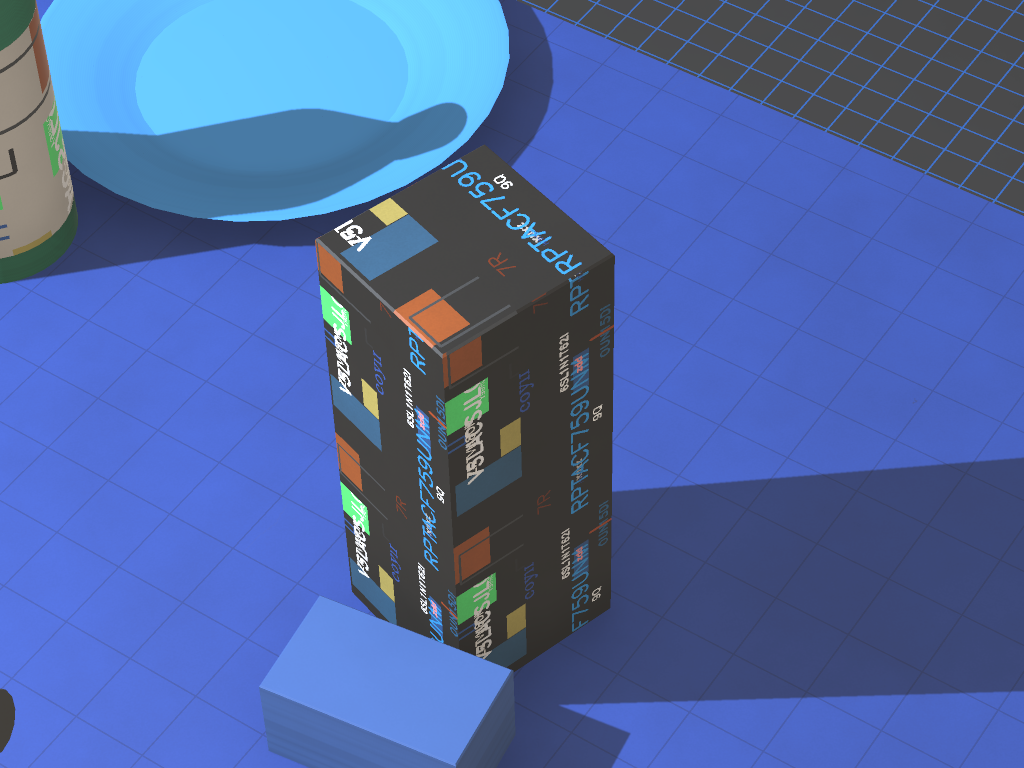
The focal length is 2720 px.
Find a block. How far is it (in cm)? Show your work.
Location: (383, 697)
Edge pixels: (273, 665), (503, 754)
Size in the image = sqrt((503 - 273)^2 + (754 - 665)^2) = 247 px
Real size: about 8.9 cm
Depth = focal length * real size / size in the image = 2720 * 8.9 / 247 = 98.0 cm
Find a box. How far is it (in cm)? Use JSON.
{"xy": [473, 409], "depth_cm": 88.8}
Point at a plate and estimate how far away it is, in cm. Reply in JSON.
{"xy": [269, 97], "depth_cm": 122.0}
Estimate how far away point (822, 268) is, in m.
1.15
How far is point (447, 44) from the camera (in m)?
1.23
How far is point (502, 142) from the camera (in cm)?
120.3
